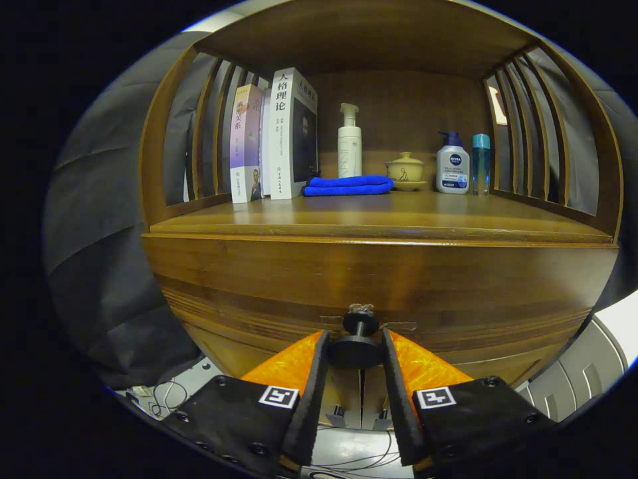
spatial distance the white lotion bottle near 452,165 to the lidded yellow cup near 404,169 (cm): 9.2
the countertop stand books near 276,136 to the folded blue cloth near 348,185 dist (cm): 14.0
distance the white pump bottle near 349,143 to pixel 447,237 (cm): 29.5
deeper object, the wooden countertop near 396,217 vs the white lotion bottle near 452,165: white lotion bottle
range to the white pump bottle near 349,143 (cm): 34.5
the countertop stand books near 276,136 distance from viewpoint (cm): 28.6
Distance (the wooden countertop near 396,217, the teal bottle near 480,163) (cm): 31.0
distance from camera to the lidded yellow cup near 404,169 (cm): 34.4
